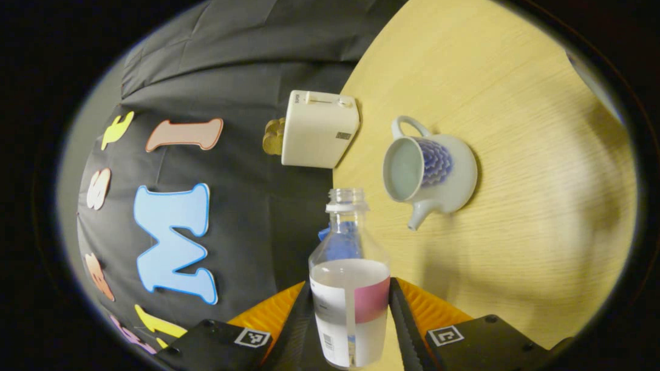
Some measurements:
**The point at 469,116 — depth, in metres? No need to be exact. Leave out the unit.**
0.16

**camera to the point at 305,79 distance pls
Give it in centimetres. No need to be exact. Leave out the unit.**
66

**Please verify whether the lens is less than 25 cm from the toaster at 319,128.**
no

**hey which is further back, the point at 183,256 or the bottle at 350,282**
point at 183,256

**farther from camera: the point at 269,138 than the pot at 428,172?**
yes

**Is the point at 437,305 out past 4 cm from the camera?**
yes

